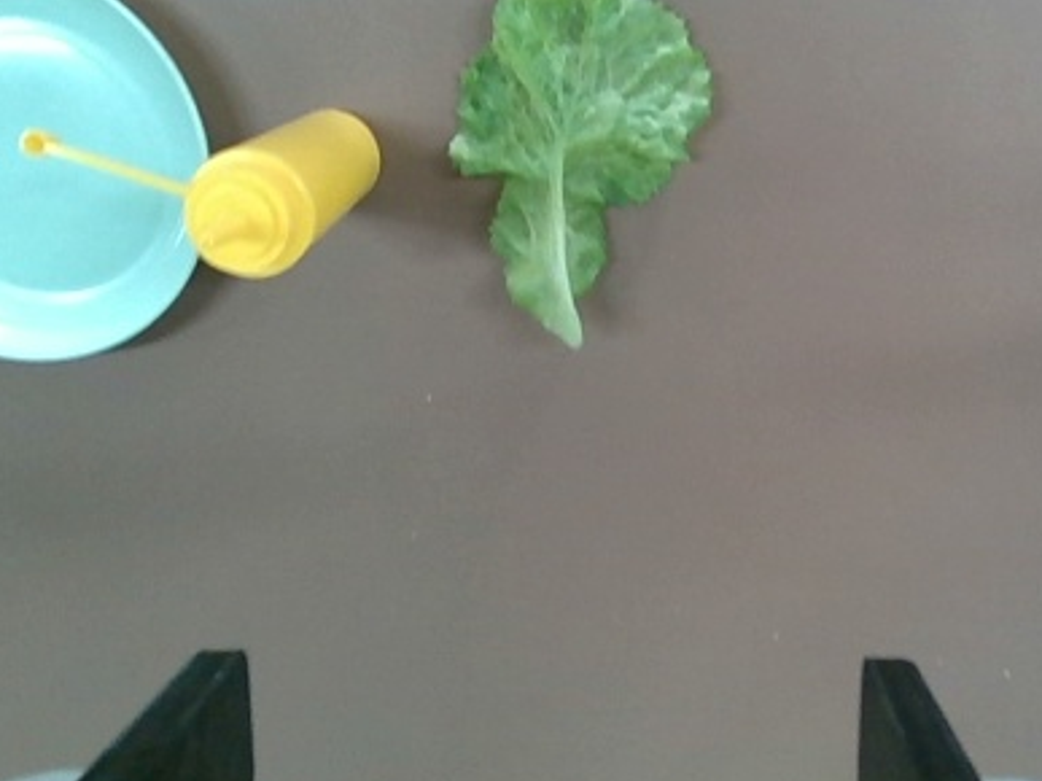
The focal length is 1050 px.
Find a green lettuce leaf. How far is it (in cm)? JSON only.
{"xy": [588, 90], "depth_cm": 49.1}
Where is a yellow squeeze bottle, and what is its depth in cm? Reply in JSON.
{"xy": [265, 197], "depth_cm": 37.3}
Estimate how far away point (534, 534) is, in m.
0.577
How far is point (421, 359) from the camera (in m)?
0.548
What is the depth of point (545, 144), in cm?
49.5
